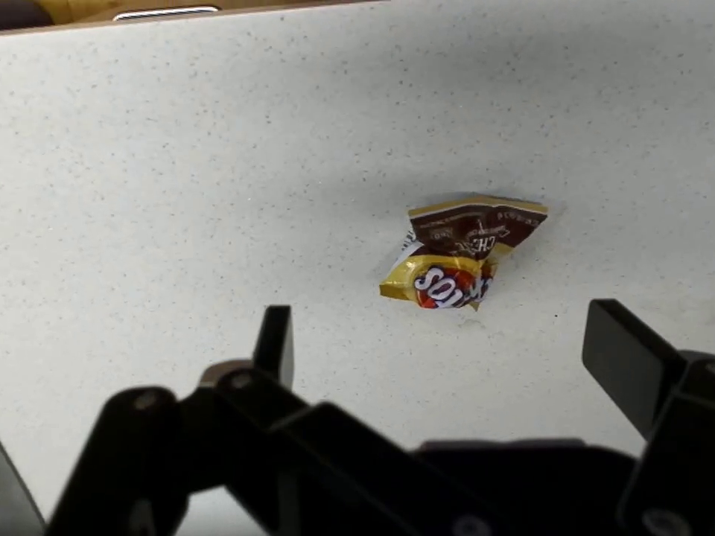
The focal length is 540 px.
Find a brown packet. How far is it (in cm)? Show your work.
Pixel: (468, 231)
Edges: (447, 307), (478, 196)
Span in pixels = √((478 − 447)² + (307 − 196)²) = 115 px
Physical span ≈ 9.4 cm
Depth = focal length × physical span ÷ span in pixels = 540 × 9.4 ÷ 115 = 44.1 cm
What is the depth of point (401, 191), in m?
0.459
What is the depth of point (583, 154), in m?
0.443
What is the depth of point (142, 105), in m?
0.420
